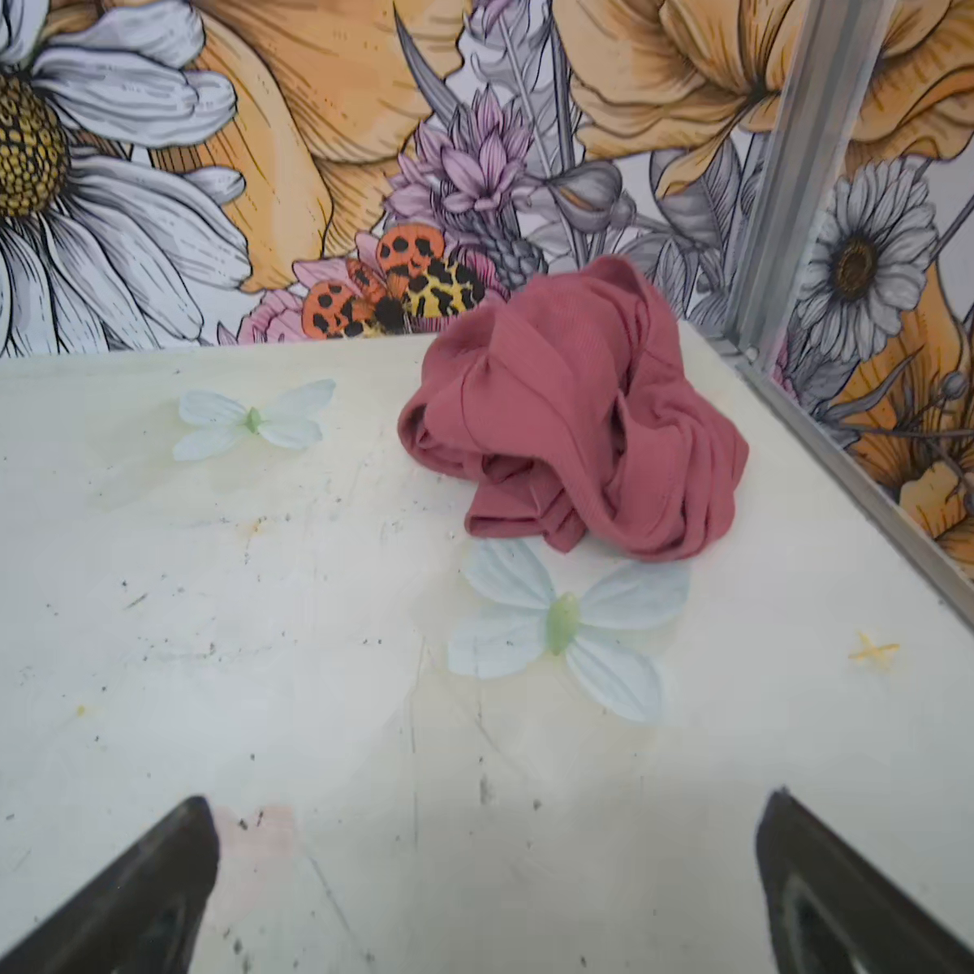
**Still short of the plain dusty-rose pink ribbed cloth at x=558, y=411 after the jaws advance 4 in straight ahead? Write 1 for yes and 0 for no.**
1

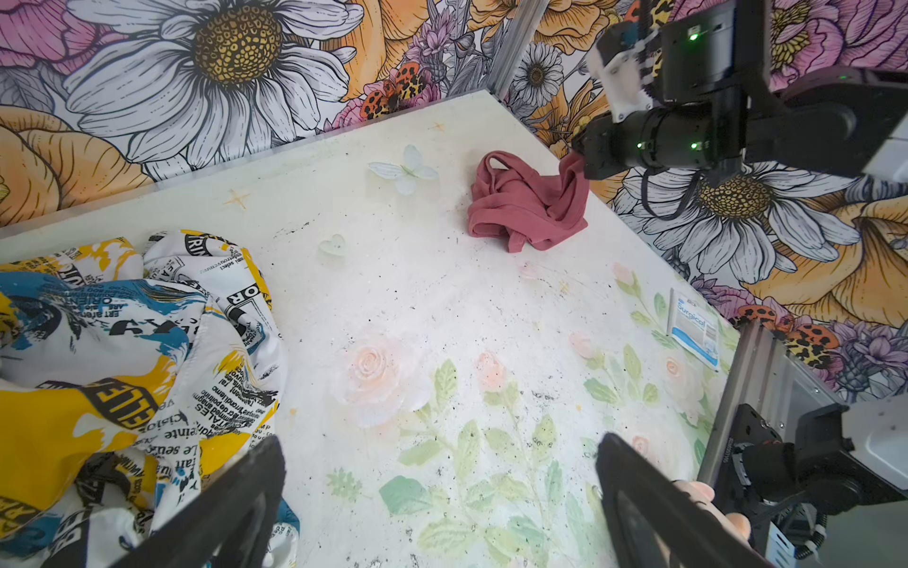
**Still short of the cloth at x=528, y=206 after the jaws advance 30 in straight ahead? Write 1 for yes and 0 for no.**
0

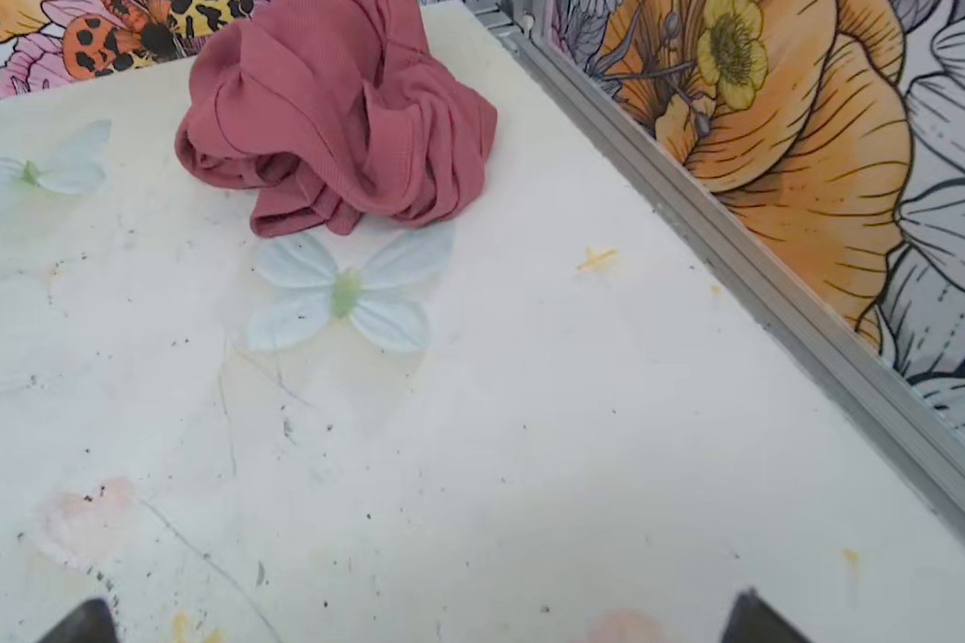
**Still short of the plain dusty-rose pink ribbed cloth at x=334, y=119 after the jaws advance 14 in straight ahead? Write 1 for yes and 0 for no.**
0

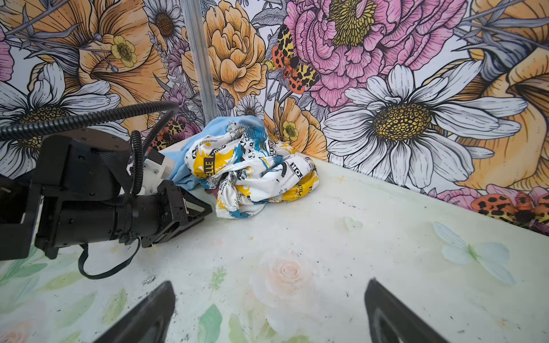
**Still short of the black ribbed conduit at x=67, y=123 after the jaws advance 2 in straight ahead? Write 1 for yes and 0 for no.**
1

